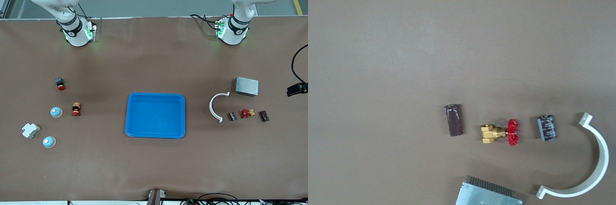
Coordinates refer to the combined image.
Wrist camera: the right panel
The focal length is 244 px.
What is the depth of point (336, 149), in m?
0.55
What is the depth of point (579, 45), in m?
0.45
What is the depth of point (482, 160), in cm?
52.6
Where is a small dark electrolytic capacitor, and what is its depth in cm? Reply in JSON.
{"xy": [546, 127], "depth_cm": 46.7}
